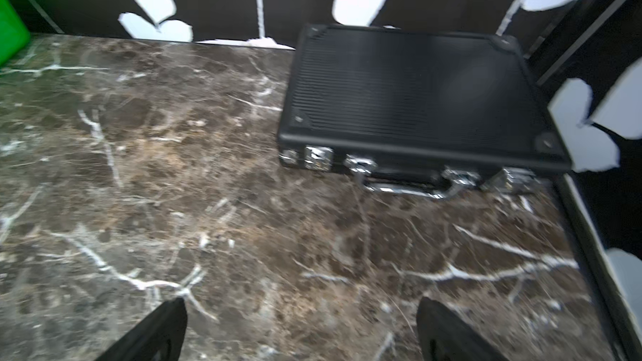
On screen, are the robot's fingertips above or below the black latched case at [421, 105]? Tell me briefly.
The robot's fingertips appear below the black latched case at [421, 105] in the photo.
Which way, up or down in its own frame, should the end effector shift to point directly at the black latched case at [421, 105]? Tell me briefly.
You'd move up.
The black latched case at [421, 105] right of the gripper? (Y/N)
Y.
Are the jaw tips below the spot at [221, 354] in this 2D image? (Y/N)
N.
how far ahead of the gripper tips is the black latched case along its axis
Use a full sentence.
The gripper's remaining advance to be level with the black latched case is 216 mm.
